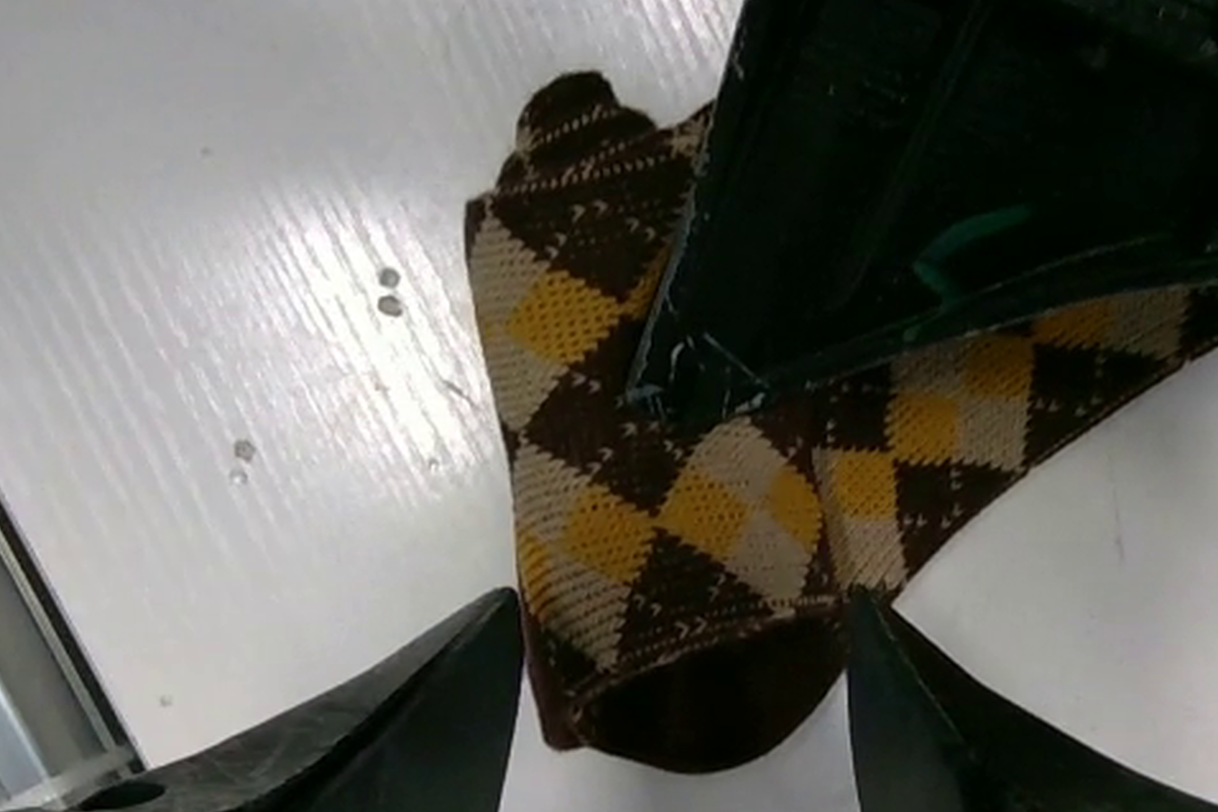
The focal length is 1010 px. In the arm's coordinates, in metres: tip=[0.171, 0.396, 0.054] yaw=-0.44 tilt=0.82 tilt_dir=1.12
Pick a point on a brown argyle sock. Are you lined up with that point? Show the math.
Brown argyle sock: at (690, 563)
Where the gripper would land if lowered straight down: (683, 603)
Error right in the image ≈ 0.001 m
Error up in the image ≈ 0.007 m
Image right, in the arm's axes = (cos(yaw), sin(yaw)) = (cos(-0.44), sin(-0.44)) = (0.905, -0.426)
Image up, in the arm's axes = (-sin(yaw), cos(yaw)) = (0.426, 0.905)
Move = error right · image right + error up · image up = 0.001 · (0.905, -0.426) + 0.007 · (0.426, 0.905) = (0.004, 0.006) m
New position = tip + move = (0.171, 0.396) + (0.004, 0.006) = (0.175, 0.402) m
Distance to move = √(0.004² + 0.006²) = 0.007 m
Lined up (within 0.02 m)? 0.007 < 0.02, so yes
